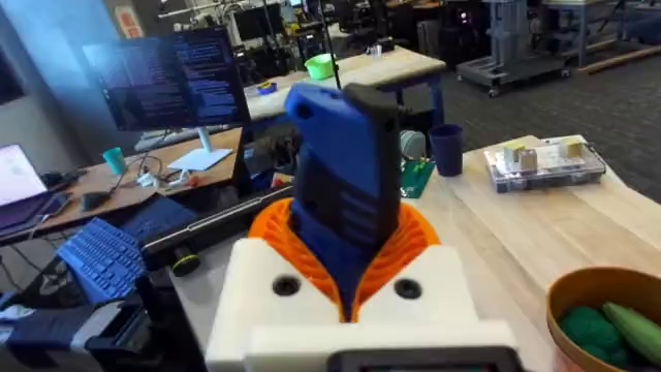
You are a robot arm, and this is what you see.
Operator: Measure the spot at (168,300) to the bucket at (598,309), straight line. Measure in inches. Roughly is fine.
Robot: Roughly 18 in in a straight line.
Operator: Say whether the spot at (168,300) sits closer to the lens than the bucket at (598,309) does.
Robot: Yes.
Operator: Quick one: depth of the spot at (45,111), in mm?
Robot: Roughly 2515 mm.
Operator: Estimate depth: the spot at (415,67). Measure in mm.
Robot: Roughly 2073 mm from the viewpoint.
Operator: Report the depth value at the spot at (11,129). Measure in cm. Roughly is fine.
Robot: The spot at (11,129) sits about 223 cm away.
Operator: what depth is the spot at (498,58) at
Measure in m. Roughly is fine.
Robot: 3.71 m, roughly.
